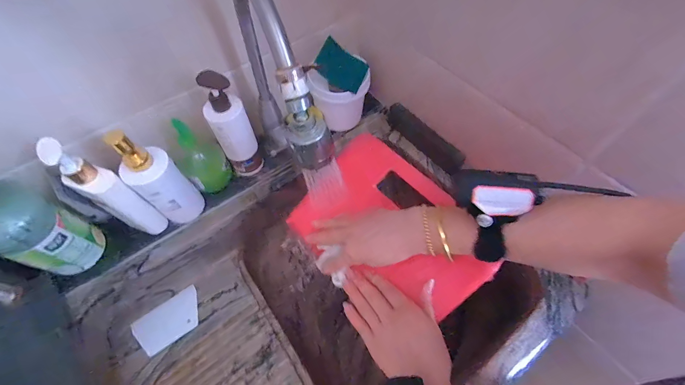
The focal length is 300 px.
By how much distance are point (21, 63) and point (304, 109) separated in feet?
1.898

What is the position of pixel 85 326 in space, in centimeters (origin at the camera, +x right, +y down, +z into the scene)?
(-45.2, 23.6, 52.4)

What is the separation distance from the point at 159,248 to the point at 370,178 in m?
0.431

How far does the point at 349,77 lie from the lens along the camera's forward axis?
588mm

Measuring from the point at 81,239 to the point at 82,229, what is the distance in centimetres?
1.9

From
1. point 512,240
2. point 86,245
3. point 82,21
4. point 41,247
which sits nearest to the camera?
point 512,240

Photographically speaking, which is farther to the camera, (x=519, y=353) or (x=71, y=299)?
(x=71, y=299)

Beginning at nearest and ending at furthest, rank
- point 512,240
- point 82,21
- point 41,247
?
point 512,240
point 41,247
point 82,21

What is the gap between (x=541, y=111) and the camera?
440mm

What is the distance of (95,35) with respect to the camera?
573 millimetres

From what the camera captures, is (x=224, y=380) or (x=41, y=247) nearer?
(x=41, y=247)

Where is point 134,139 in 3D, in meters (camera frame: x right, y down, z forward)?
(-0.431, -0.109, 0.617)

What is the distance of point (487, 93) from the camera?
499 mm

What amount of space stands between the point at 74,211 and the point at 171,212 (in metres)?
0.137

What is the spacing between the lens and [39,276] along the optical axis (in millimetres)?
498

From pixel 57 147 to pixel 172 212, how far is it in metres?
0.212

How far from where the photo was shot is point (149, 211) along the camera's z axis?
534mm

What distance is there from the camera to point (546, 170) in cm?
48.1

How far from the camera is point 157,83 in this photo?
25.33 inches

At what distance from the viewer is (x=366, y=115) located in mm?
724

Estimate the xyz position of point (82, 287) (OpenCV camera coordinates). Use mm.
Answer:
(-465, 170, 533)

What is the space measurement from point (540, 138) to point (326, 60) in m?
0.394

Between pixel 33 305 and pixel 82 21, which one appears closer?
pixel 33 305
